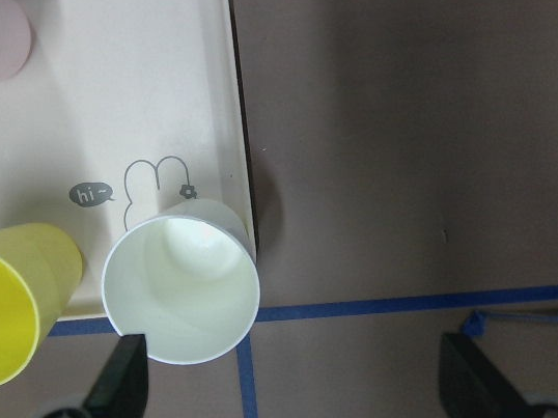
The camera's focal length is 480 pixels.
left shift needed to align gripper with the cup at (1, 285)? yes
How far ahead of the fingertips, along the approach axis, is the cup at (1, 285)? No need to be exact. Roughly 5 inches.
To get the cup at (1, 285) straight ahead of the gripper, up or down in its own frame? Down.
